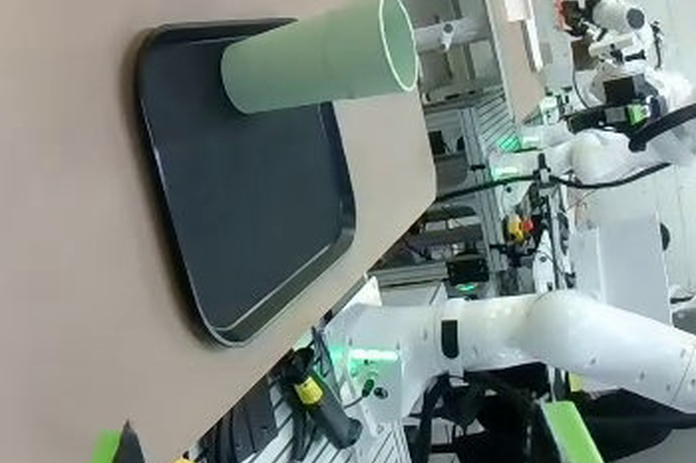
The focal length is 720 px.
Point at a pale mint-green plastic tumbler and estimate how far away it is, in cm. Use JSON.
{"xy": [352, 50], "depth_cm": 56.2}
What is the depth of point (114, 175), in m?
0.480
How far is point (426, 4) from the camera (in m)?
4.377
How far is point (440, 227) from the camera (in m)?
3.190
